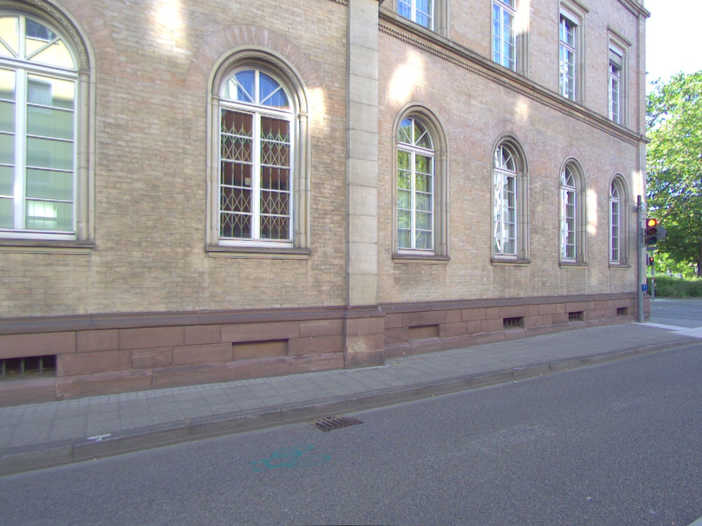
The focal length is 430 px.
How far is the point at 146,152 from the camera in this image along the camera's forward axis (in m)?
5.58

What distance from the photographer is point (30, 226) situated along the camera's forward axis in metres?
5.22

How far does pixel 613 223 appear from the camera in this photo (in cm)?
1433

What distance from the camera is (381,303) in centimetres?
766

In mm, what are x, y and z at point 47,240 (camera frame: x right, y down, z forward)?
(-3558, -250, 5061)

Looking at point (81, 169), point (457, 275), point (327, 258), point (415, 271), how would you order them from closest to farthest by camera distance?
point (81, 169), point (327, 258), point (415, 271), point (457, 275)

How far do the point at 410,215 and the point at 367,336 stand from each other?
8.68ft

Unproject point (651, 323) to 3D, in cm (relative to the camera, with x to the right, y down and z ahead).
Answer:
(909, 175, 1307)

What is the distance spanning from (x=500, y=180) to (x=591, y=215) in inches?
150

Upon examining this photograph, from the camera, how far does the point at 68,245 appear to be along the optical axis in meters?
5.16

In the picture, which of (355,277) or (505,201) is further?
(505,201)

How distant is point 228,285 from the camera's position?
6084mm

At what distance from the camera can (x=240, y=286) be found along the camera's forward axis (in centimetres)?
618

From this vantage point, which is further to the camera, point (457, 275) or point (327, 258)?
point (457, 275)

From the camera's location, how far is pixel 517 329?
398 inches

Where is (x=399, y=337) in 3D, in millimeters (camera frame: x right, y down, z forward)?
(878, 1303, 7868)

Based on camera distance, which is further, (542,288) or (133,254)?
(542,288)

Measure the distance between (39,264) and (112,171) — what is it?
1348 mm

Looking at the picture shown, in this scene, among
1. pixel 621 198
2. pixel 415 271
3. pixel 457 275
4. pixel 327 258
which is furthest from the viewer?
pixel 621 198

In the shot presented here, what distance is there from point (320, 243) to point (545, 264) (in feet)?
23.1

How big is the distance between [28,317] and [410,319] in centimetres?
574

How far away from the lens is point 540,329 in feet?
35.2

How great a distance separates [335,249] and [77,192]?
11.7 feet
